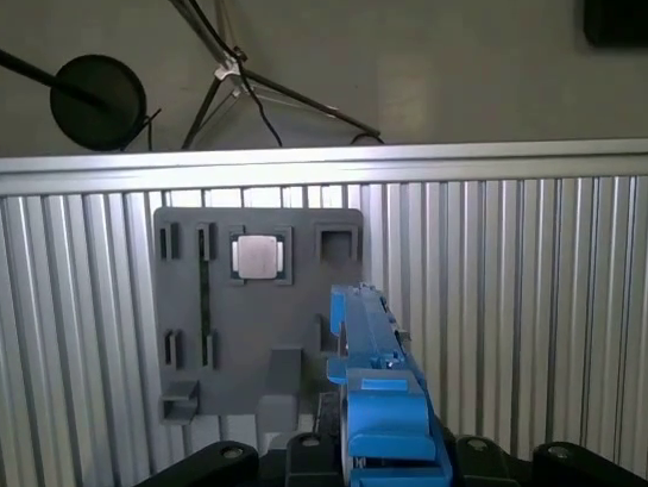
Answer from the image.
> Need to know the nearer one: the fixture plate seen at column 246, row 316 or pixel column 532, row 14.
The fixture plate seen at column 246, row 316
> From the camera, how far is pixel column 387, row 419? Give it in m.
Around 0.110 metres
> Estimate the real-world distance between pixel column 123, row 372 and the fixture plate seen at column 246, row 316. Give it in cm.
Around 14.1 centimetres
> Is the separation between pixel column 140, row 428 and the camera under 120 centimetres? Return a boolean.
True
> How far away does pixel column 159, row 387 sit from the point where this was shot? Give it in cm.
Around 48.0 centimetres
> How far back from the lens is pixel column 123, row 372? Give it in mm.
Around 478 millimetres
